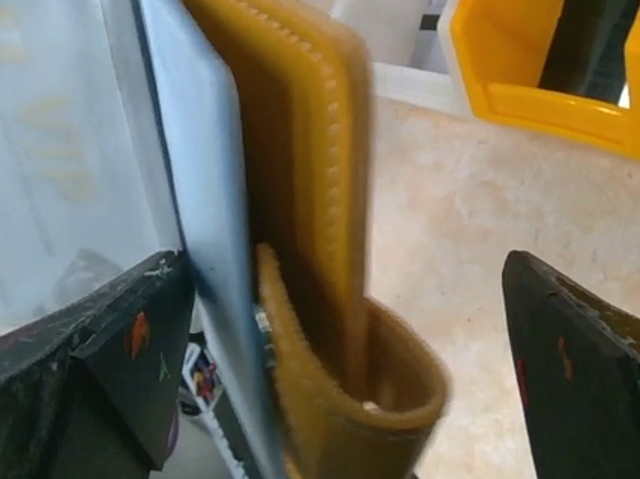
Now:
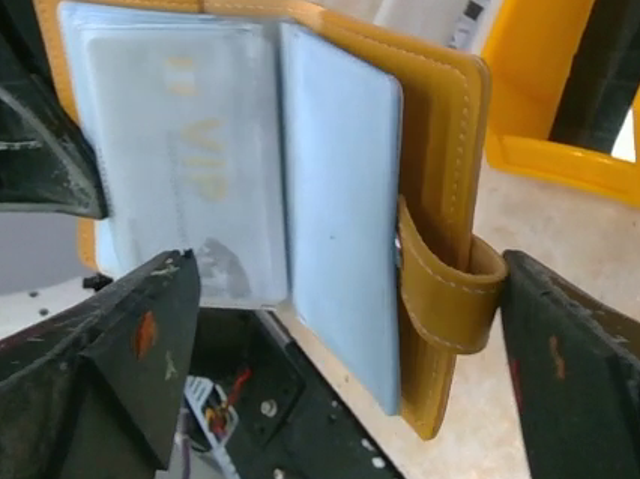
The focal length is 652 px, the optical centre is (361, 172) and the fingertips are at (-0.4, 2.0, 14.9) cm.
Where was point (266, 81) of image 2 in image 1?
[125, 39]
